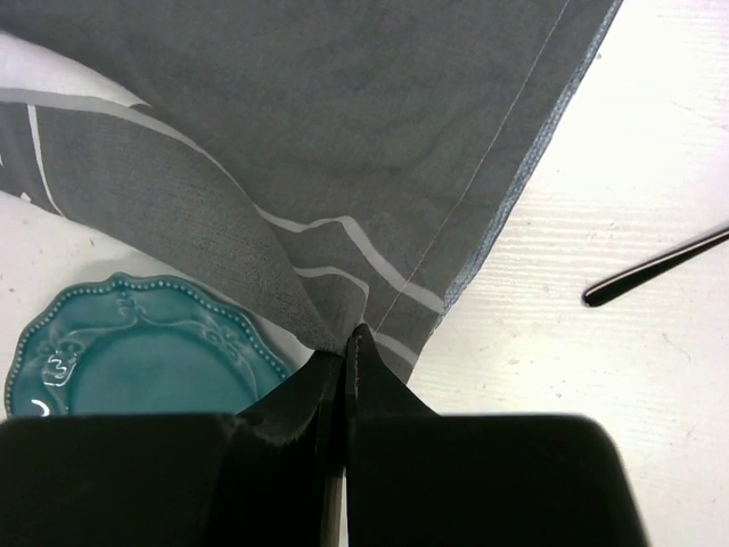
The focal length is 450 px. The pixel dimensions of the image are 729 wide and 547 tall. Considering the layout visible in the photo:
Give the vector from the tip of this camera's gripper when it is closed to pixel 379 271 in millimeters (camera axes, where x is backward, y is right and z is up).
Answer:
(-87, 12, 22)

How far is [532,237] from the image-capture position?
0.794 ft

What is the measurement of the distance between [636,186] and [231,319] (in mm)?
228

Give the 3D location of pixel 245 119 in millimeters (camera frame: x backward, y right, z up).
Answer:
(-247, -67, 87)

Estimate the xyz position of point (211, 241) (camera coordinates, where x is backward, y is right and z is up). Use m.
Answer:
(-0.211, -0.073, 0.017)

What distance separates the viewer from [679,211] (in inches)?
9.02

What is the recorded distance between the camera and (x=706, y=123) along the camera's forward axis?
221 millimetres

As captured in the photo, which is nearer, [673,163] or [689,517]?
[673,163]

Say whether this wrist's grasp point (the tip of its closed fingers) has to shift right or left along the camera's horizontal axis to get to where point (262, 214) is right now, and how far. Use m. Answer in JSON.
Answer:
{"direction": "left", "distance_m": 0.053}

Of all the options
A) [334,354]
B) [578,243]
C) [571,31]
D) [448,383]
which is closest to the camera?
[334,354]

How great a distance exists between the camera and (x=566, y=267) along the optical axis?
242 mm

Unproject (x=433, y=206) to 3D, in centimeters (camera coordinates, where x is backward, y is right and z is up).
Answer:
(-23.4, 3.5, 3.6)

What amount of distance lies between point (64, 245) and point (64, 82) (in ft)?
0.366

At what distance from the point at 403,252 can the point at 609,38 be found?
14.7cm

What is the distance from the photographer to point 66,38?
253mm

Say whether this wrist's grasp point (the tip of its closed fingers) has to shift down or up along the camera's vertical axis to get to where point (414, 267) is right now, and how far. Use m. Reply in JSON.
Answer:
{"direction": "up", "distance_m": 0.024}

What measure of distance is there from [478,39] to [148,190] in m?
0.176

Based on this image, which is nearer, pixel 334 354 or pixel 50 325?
pixel 334 354

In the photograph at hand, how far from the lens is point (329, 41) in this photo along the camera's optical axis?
0.231m

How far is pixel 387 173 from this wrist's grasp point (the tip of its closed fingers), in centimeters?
11.6

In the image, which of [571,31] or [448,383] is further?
[448,383]

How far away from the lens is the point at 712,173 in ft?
0.736

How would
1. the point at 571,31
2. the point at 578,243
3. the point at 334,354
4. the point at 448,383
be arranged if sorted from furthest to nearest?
the point at 448,383 → the point at 578,243 → the point at 571,31 → the point at 334,354

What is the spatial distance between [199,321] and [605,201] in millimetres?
234

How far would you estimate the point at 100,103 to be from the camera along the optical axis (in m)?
0.216

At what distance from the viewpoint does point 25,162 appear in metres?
0.234

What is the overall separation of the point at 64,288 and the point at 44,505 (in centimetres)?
28.6
